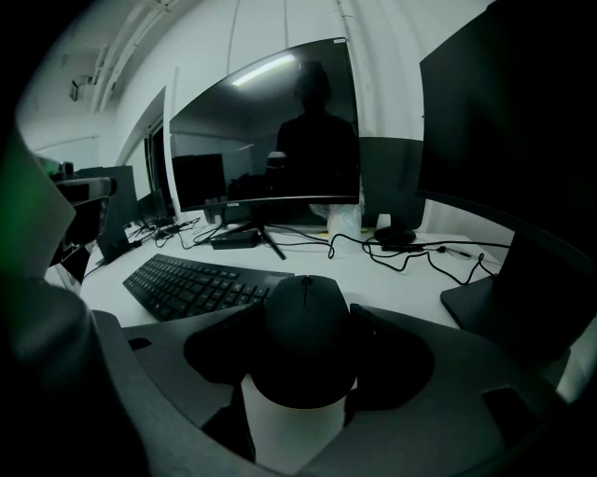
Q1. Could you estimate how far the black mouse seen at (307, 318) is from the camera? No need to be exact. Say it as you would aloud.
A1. Seventy-eight millimetres

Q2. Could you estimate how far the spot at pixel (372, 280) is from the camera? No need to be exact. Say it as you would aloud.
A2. Two hundred ten millimetres

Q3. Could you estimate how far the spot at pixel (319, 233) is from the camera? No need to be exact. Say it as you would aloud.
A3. Three hundred ninety-two millimetres

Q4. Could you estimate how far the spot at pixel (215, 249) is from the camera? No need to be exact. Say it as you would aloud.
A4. Three hundred fifty-four millimetres

